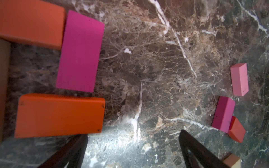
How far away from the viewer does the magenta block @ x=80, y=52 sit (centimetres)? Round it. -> The magenta block @ x=80, y=52 sits about 8 cm away.
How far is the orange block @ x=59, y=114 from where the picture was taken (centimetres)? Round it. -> 8 cm from the camera.
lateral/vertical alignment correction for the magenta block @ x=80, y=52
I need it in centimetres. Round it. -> 4 cm left and 7 cm up to line up with the magenta block @ x=80, y=52.
